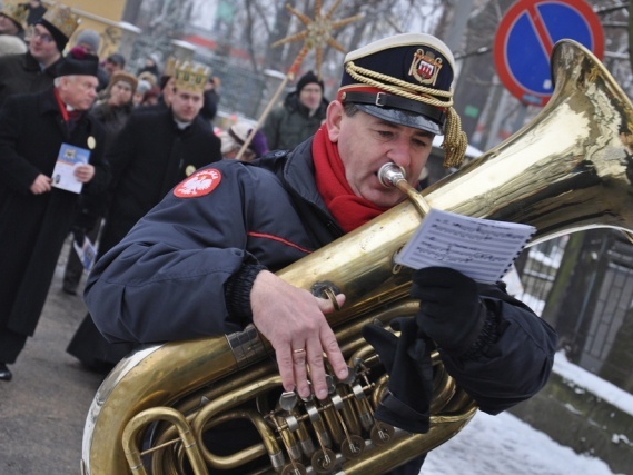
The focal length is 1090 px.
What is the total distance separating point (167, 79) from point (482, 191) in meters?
6.38

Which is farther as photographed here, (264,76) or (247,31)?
(247,31)

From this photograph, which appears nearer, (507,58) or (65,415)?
(65,415)

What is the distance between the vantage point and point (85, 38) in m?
10.4

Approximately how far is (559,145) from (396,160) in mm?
381

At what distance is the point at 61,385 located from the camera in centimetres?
614

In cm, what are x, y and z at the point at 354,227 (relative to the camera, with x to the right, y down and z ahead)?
(9, -2, 253)

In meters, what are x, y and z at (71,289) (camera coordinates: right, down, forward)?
(-1.96, 0.42, 8.73)

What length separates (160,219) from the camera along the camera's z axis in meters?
2.52

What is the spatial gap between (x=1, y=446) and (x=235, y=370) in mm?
2890

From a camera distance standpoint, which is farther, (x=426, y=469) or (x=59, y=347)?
(x=59, y=347)

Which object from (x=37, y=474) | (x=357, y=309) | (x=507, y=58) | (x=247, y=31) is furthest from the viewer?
(x=247, y=31)

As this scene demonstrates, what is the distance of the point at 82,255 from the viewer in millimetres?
6112

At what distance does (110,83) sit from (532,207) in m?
7.48

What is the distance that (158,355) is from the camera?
2.40m

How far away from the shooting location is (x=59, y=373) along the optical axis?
6372 mm

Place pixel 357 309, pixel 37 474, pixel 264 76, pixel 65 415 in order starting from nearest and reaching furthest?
pixel 357 309
pixel 37 474
pixel 65 415
pixel 264 76

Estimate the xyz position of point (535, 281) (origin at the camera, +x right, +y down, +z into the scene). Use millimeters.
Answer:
(1572, 319, 7769)

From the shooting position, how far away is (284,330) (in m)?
2.21

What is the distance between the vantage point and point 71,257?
8858mm

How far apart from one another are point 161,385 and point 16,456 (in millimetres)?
2764

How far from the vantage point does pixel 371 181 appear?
2.54 metres

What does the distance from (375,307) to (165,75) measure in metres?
6.29
